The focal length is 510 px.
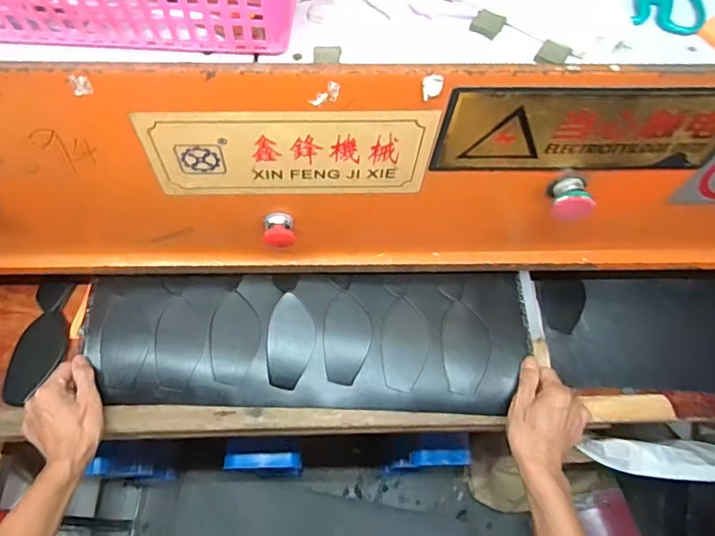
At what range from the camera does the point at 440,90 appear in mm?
419

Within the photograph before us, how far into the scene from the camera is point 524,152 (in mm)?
495

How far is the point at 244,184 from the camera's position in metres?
0.520

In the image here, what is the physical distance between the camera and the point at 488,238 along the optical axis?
2.240 ft

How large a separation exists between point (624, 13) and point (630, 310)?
17.53 inches

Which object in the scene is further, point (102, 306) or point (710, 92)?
point (102, 306)

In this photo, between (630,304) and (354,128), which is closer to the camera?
(354,128)

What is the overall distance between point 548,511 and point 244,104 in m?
0.489

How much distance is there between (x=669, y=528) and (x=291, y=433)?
0.905m

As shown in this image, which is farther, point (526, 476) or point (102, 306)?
point (102, 306)

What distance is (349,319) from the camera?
67.2 cm

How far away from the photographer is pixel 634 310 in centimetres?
76.2

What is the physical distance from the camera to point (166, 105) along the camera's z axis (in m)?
0.424

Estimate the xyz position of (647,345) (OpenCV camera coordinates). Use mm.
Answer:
(403, 107, 744)

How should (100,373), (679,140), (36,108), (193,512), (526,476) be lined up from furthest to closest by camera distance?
(193,512) → (100,373) → (526,476) → (679,140) → (36,108)

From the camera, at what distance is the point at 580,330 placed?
0.740 meters

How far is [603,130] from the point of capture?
0.480 m

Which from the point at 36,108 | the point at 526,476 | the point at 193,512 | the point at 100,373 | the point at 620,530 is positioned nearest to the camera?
the point at 36,108

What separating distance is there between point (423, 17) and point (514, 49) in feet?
0.274

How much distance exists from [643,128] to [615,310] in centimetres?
35.4

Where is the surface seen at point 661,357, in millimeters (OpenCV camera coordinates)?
(420, 124, 741)

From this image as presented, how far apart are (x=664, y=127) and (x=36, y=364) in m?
0.762

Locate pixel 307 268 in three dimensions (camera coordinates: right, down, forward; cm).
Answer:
(-6.8, 0.0, 66.6)
